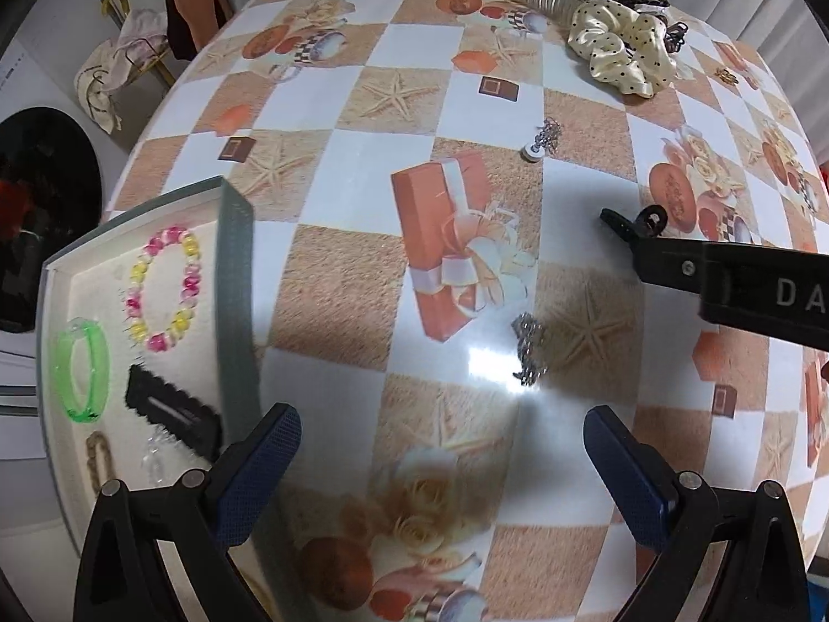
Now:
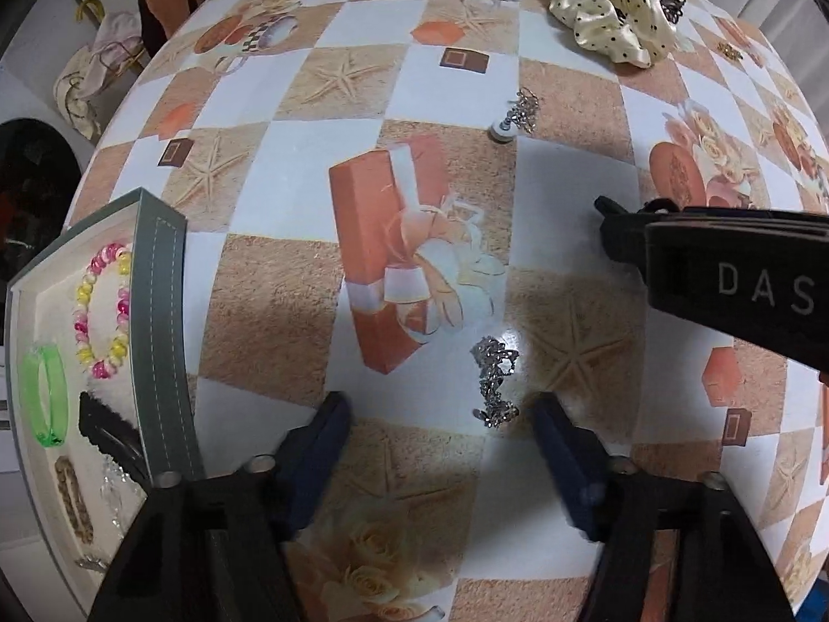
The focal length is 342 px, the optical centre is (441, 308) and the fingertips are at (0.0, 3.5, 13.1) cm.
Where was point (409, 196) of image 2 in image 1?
[460, 202]
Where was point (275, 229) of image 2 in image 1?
[344, 222]
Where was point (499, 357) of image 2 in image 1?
[532, 329]
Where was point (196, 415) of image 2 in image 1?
[262, 381]
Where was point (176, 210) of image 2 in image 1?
[246, 199]
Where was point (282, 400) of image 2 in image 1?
[349, 366]
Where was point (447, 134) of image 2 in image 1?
[488, 153]
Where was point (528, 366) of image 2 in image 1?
[554, 337]
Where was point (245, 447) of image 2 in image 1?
[309, 408]
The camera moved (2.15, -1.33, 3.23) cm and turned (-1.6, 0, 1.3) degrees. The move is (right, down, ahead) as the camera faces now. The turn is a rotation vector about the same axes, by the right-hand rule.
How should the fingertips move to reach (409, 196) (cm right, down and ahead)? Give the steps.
Match in image 1: (460, 202)
Lens distortion: small
With the camera's turn undone = (460, 202) rotated by (1.6, 0, -1.3) degrees = (458, 191)
Disparity in x = 458 − 409 = 49 px
Pixels from centre = 458 − 441 = 17 px
Depth = (focal length × move right − pixels from centre × move ahead) ÷ disparity = (342 × 2.15 − 17 × 3.23) ÷ 49 = (735.3 − 54.91) ÷ 49 = 680.39 ÷ 49 = 13.9 cm
Right of the camera ≈ -1.4 cm
Down from the camera ≈ -4.7 cm
From the fingertips = (right, down, depth) − fingertips = (-1.4, -4.7, 13.9) − (0.0, 3.5, 13.1) = (-1.4, -8.2, 0.8) cm
Between the fingers? no
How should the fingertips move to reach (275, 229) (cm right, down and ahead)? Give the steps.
Match in image 1: (344, 222)
Lens distortion: too large to triangulate
Depth ≈ 13.3 cm
Right of the camera ≈ -7.2 cm
Down from the camera ≈ -3.4 cm
From the fingertips = (right, down, depth) − fingertips = (-7.2, -3.4, 13.3) − (0.0, 3.5, 13.1) = (-7.2, -6.9, 0.2) cm
Between the fingers? no
